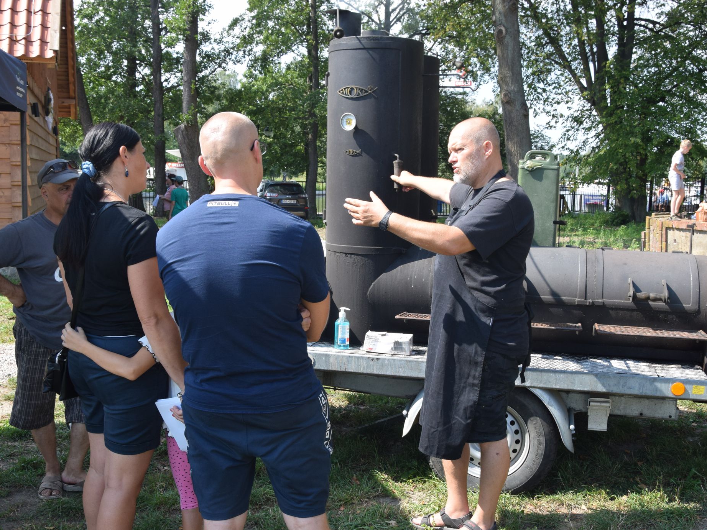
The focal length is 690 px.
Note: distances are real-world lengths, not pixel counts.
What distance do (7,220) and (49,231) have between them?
811 cm

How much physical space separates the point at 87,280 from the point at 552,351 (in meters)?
2.66

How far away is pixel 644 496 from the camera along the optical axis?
379 centimetres

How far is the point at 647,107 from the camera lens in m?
21.3

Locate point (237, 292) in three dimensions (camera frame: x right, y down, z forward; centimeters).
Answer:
(-35, 8, 209)

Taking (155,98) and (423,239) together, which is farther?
(155,98)

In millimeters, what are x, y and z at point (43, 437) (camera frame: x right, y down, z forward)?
(-1751, 976, 3930)

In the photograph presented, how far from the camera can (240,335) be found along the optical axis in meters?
2.11

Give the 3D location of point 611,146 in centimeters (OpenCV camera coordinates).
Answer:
(803, -368, 2135)

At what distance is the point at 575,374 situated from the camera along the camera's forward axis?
143 inches

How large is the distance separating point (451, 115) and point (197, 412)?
31586mm

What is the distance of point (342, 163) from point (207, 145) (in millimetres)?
2007

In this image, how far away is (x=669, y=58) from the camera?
70.5 ft

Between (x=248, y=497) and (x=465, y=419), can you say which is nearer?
(x=248, y=497)

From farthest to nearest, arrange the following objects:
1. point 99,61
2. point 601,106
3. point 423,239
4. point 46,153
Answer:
point 99,61 > point 601,106 > point 46,153 > point 423,239

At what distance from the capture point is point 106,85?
2815cm

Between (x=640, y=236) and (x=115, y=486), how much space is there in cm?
1446

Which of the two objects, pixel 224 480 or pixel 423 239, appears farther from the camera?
pixel 423 239

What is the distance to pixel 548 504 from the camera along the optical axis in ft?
12.3

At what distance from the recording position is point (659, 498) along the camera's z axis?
377 centimetres

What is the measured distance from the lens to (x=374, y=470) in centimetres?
420

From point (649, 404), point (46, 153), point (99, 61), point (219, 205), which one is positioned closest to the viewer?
point (219, 205)

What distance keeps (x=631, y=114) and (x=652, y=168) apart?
1837 mm
